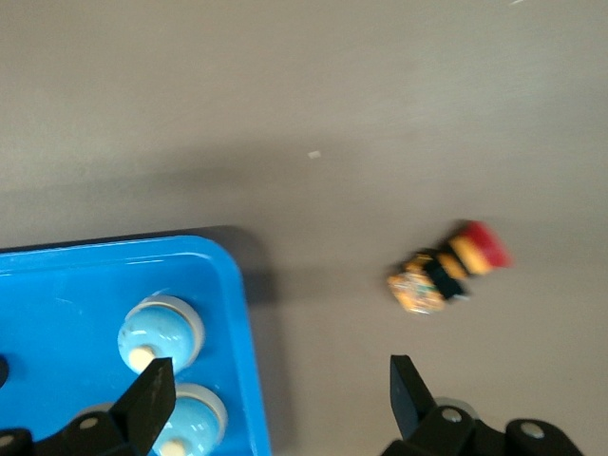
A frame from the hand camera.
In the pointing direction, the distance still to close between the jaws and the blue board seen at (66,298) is 0.146 metres.
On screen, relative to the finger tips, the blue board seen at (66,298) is higher.
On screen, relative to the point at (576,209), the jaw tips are lower.
